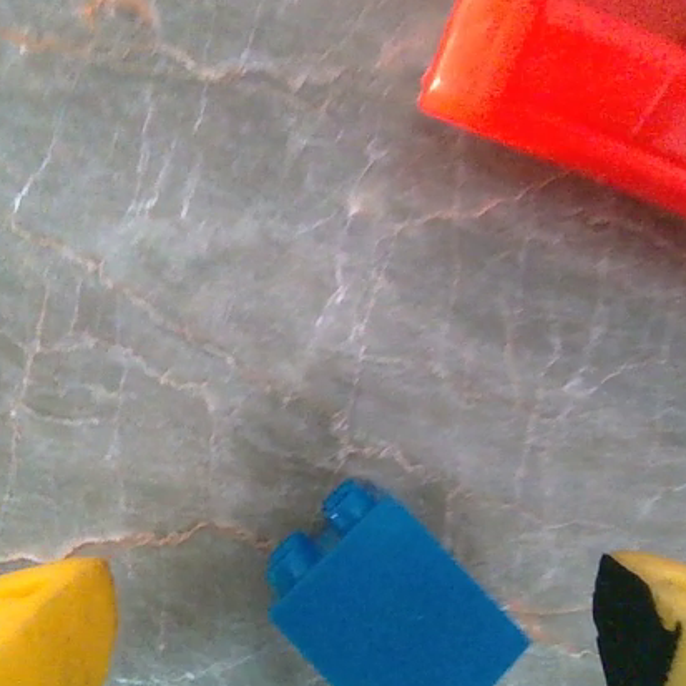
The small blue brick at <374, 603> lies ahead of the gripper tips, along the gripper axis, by 1.8 cm.
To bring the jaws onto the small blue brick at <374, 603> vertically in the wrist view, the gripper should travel 2.2 cm down.
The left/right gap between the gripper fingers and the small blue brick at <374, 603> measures 0.5 cm to the right.
